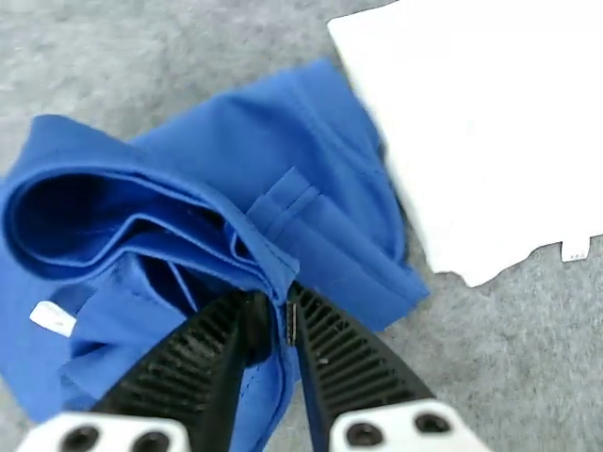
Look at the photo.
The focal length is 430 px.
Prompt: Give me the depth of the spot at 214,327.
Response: 106 millimetres.

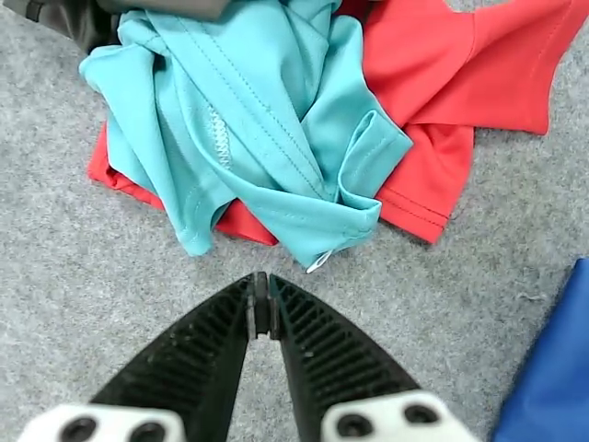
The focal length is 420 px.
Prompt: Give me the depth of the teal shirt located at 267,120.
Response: 184 millimetres.

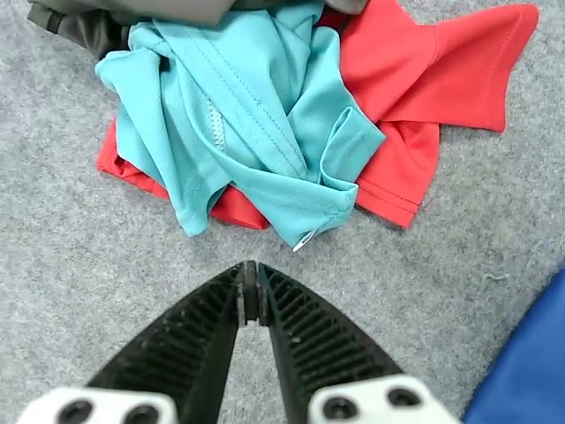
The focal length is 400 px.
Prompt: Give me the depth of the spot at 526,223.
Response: 273 millimetres.

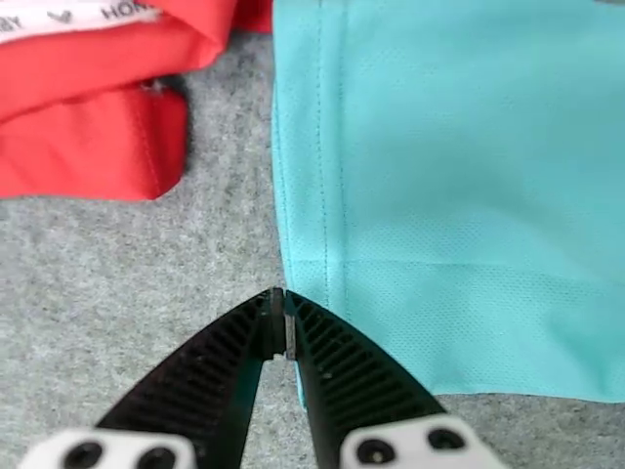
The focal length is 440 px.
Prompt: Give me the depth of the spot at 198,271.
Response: 169 millimetres.

